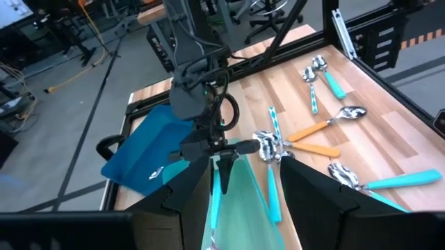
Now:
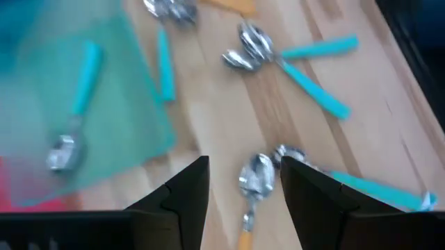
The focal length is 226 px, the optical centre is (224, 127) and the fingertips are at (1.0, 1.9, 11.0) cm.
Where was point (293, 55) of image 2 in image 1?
[377, 185]
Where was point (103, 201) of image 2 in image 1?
out of view
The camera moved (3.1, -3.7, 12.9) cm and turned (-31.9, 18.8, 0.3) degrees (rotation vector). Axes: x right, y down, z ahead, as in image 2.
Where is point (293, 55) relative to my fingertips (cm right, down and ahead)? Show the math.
Same point in image 1: (377, 185)
Lens distortion: small
Without the rotation = (377, 185) rotated by (31.9, -18.8, -0.3) degrees = (286, 55)
Shift in x = 286 − 293 = -7 px, too small to triangulate
Depth ≈ 31.7 cm
Right of the camera = (x − centre x) × depth ÷ focal length = (293 − 224) × 31.7 ÷ 226 = 9.7 cm
Down from the camera = (y − centre y) × depth ÷ focal length = (55 − 127) × 31.7 ÷ 226 = -10.1 cm
From the fingertips = (right, down, depth) − fingertips = (9.7, -10.1, 31.7) − (1.0, 1.9, 11.0) = (8.7, -12.0, 20.7) cm
Would closing now pinch that exact spot? no
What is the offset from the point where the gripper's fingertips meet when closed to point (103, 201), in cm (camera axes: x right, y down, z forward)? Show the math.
Same point in image 1: out of view, so can't triangulate
Depth ≈ 29.9 cm
Right of the camera ≈ -16.2 cm
Down from the camera ≈ 10.0 cm
From the fingertips = (right, down, depth) − fingertips = (-16.2, 10.0, 29.9) − (1.0, 1.9, 11.0) = (-17.2, 8.1, 18.9) cm
Would closing now pinch that exact spot? no
